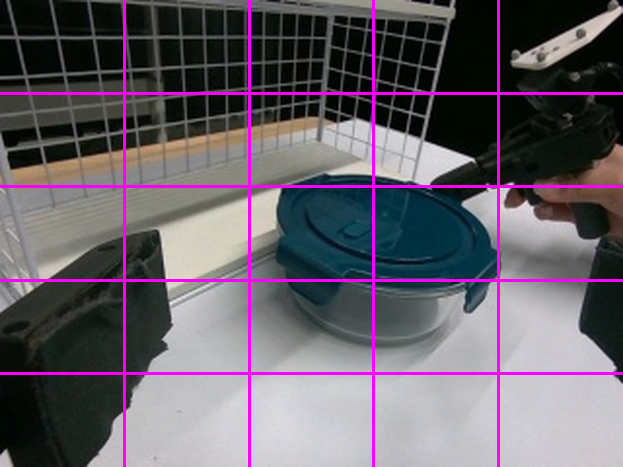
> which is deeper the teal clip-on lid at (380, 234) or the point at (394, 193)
the point at (394, 193)
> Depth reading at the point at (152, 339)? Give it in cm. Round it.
around 9 centimeters
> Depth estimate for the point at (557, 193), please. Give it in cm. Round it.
around 31 centimeters
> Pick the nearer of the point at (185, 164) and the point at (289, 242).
the point at (289, 242)
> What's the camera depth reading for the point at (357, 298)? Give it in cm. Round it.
around 25 centimeters
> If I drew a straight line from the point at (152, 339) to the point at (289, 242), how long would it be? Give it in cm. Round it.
around 17 centimeters
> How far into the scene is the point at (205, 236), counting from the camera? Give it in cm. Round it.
around 35 centimeters
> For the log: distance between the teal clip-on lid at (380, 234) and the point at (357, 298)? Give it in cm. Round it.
around 5 centimeters
